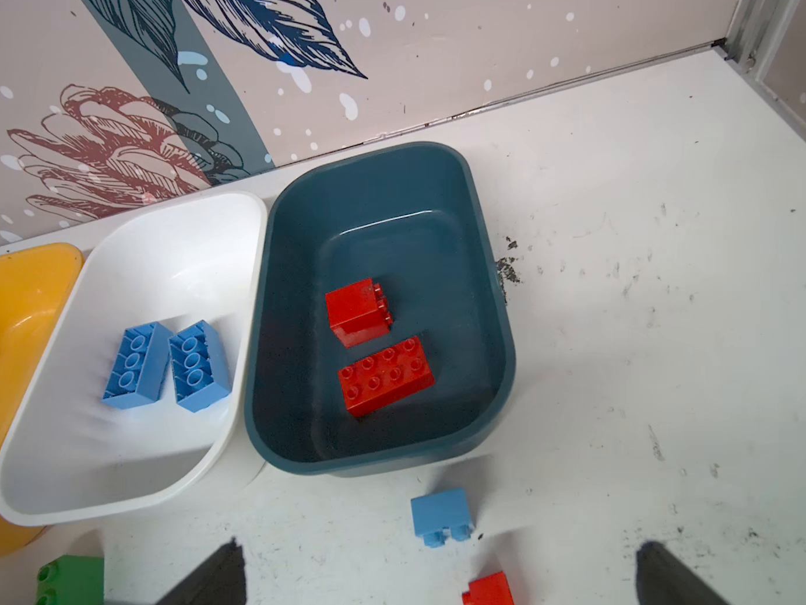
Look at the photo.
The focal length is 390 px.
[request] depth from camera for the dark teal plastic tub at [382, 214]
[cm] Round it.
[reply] 37 centimetres
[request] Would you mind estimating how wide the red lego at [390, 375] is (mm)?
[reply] 35 millimetres
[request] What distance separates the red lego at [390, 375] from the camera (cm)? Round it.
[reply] 27 centimetres
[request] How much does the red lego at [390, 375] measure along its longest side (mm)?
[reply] 62 millimetres
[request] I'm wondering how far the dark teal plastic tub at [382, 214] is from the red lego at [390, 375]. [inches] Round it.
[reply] 6 inches
